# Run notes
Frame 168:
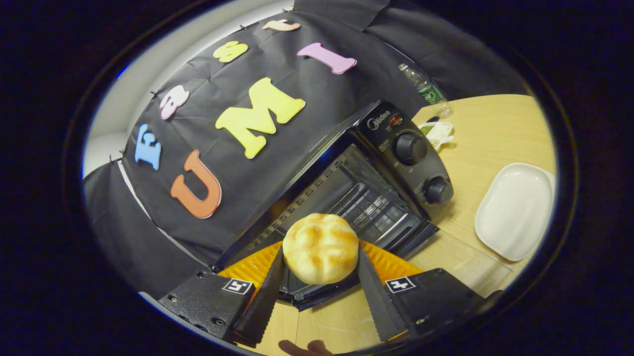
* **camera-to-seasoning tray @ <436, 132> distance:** 0.315 m
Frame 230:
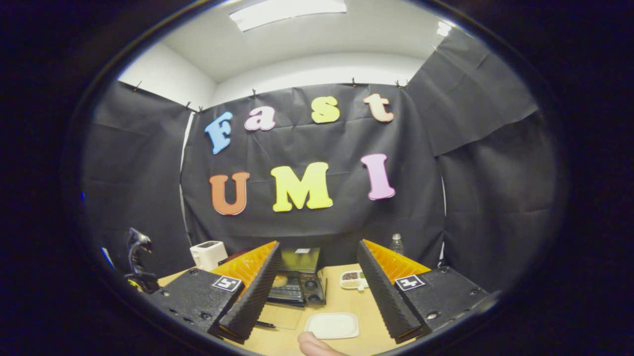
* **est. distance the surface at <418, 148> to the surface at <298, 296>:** 1.131 m
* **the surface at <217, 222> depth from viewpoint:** 0.892 m
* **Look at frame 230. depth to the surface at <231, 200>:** 0.921 m
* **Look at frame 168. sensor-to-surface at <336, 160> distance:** 0.141 m
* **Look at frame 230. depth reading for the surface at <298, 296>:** 0.397 m
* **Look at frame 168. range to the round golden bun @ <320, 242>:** 0.118 m
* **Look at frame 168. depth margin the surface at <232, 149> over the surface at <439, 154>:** 0.311 m
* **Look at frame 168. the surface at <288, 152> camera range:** 0.621 m
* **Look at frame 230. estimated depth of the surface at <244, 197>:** 0.923 m
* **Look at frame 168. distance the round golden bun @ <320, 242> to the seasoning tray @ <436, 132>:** 0.426 m
